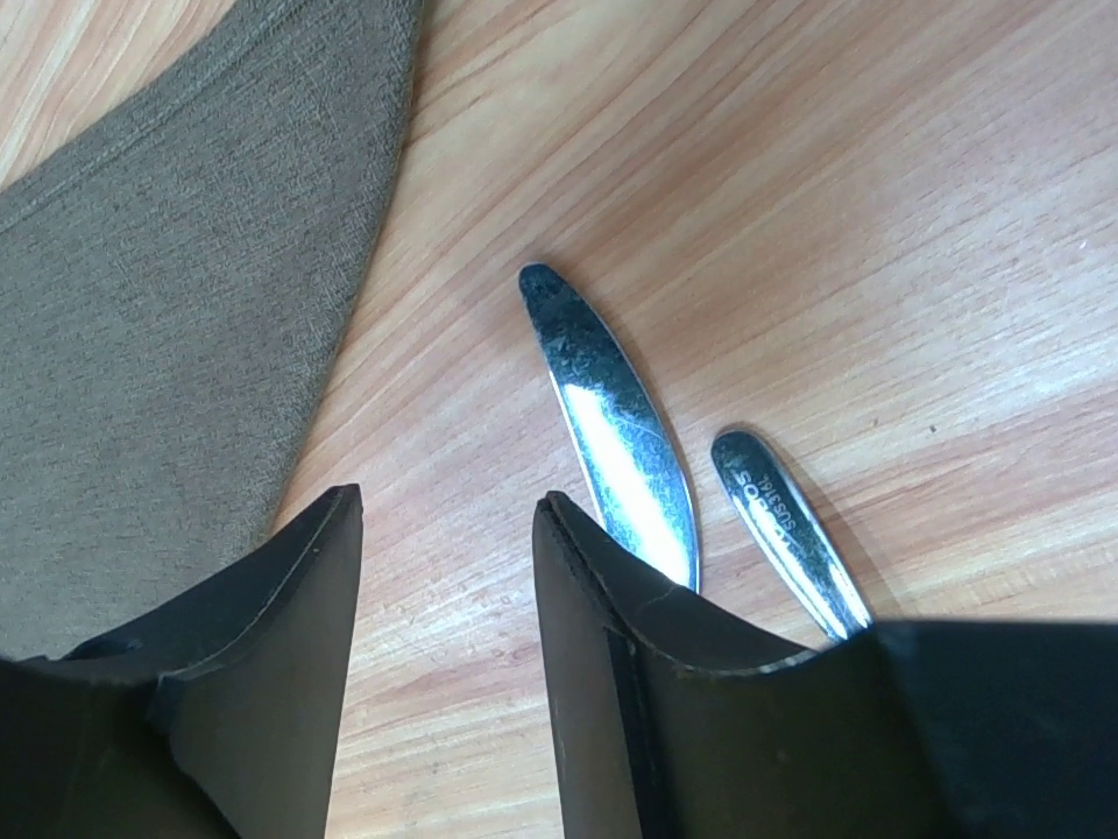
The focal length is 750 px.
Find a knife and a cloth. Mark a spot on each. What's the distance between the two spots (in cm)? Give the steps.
Knife: pixel (624, 444), depth ≈ 17.2 cm
Cloth: pixel (14, 417), depth ≈ 27.4 cm
Gap in the image plane ≈ 20.0 cm
Depth gap = 27.4 − 17.2 = 10.2 cm
Distance = √(gap in the image plane² + depth gap²) = √(20.0² + 10.2²) = 22.5 cm
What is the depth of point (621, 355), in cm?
16.5
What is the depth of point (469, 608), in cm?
21.7
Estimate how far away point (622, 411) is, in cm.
16.9
